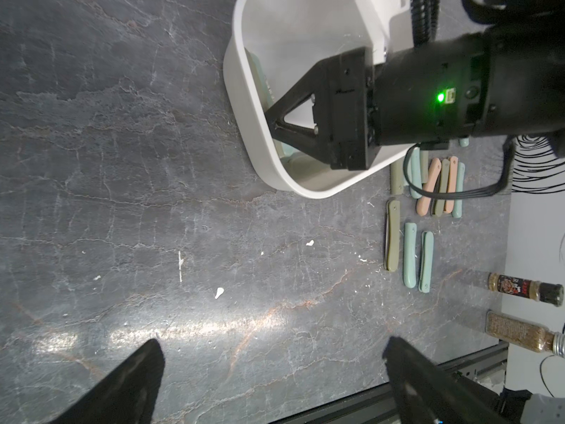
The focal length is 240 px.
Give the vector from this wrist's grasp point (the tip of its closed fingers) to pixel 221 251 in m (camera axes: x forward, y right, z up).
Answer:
(0.129, -0.054, 0.016)

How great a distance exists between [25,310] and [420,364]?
231 mm

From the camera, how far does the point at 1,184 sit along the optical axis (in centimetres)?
14.5

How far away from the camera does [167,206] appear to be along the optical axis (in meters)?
0.198

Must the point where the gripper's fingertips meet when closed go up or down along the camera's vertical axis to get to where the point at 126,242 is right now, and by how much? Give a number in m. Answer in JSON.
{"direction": "up", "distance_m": 0.029}

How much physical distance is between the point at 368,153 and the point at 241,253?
0.144m

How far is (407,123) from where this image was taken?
0.506ft

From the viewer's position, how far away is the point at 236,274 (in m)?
0.232

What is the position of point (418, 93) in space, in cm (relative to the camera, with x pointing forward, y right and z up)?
(14.4, 8.0, 6.6)

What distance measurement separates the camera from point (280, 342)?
262mm

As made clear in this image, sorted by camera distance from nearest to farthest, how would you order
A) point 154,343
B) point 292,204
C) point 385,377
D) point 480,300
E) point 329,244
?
point 154,343
point 292,204
point 329,244
point 385,377
point 480,300

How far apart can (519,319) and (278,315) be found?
0.584m

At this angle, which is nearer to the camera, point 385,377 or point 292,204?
point 292,204

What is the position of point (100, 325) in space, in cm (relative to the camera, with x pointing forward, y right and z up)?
(17.4, -14.0, -8.1)

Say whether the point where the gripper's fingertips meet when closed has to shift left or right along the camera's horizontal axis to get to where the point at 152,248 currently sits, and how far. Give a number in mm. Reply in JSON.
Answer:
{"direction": "left", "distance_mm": 104}

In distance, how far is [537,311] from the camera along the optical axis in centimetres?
57.6

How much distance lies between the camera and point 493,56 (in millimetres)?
127

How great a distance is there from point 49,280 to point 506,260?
87.9cm

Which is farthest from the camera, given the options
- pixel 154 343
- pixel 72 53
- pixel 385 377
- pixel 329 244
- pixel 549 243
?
pixel 549 243

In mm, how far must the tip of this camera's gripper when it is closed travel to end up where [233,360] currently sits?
169

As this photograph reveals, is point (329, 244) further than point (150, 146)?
Yes

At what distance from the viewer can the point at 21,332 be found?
0.494ft

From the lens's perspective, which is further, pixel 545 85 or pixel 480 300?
pixel 480 300

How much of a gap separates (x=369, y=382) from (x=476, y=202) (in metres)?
0.419

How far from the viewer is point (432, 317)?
433mm

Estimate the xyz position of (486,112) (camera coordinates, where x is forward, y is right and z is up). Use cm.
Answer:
(13.6, 11.2, 5.1)

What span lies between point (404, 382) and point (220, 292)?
175mm
